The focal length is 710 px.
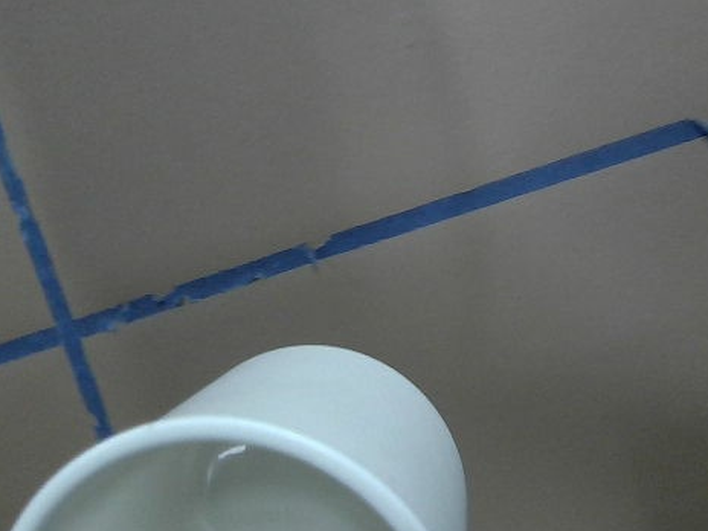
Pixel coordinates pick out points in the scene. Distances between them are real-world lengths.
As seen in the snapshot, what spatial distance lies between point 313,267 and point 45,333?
13.3cm

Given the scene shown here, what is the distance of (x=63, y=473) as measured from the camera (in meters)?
0.15

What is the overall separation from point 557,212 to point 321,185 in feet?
0.35

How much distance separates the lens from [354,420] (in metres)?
0.16

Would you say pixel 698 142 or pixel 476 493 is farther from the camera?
pixel 476 493

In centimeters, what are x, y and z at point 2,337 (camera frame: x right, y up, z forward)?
(-16.7, -3.4, 34.7)

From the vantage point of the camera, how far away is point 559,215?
0.998 ft

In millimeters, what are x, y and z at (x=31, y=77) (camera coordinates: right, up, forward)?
(-149, 87, 329)

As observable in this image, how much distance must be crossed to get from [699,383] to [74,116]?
306 mm

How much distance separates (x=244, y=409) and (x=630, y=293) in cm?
21.1

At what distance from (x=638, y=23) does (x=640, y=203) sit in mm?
77

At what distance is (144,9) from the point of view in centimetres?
31.8

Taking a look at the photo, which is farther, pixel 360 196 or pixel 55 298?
pixel 55 298

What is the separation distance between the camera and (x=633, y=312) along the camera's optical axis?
0.30 metres

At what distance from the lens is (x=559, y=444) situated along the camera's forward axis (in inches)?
12.48

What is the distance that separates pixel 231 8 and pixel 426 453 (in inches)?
8.86

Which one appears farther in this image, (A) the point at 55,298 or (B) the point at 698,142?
(A) the point at 55,298

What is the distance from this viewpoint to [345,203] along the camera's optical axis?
317mm

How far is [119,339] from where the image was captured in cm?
33.9

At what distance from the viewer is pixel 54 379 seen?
34.6 cm

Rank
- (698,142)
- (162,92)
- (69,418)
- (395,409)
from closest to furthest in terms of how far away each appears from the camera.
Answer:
(395,409)
(698,142)
(162,92)
(69,418)

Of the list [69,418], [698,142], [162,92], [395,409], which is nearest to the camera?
[395,409]

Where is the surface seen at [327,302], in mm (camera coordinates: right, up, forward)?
(-12, -17, 323)
